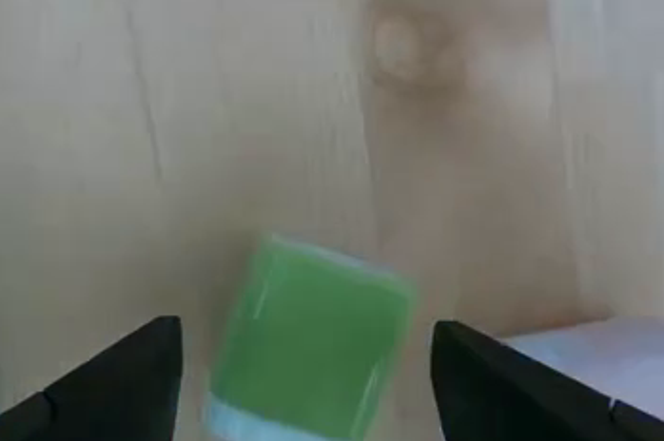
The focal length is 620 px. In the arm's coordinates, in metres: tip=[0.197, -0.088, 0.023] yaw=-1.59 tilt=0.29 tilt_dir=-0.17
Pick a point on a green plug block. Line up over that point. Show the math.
Green plug block: pixel (311, 352)
Going straight down, the gripper lands at: (295, 329)
Error right in the image ≈ 0.003 m
Error up in the image ≈ -0.005 m
Image right, in the arm's axes = (cos(yaw), sin(yaw)) = (cos(-1.59), sin(-1.59)) = (-0.019, -1.000)
Image up, in the arm's axes = (-sin(yaw), cos(yaw)) = (1.000, -0.019)
Move = error right × image right + error up × image up = 0.003 × (-0.019, -1.000) + (-0.005) × (1.000, -0.019) = (-0.005, -0.003) m
New position = tip + move = (0.197, -0.088) + (-0.005, -0.003) = (0.192, -0.091) m
Length of the move = √((-0.005)² + (-0.003)²) = 0.006 m
Already lined up (within 0.02 m)? 0.006 < 0.02, so yes
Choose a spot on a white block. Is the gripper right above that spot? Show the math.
White block: pixel (623, 364)
Going straight down, the gripper lands at: (295, 329)
Error right in the image ≈ 0.068 m
Error up in the image ≈ -0.008 m
Image right, in the arm's axes = (cos(yaw), sin(yaw)) = (cos(-1.59), sin(-1.59)) = (-0.019, -1.000)
Image up, in the arm's axes = (-sin(yaw), cos(yaw)) = (1.000, -0.019)
Move = error right × image right + error up × image up = 0.068 × (-0.019, -1.000) + (-0.008) × (1.000, -0.019) = (-0.009, -0.068) m
New position = tip + move = (0.197, -0.088) + (-0.009, -0.068) = (0.188, -0.156) m
Length of the move = √((-0.009)² + (-0.068)²) = 0.069 m
Lined up (within 0.02 m)? 0.069 ≥ 0.02, so no
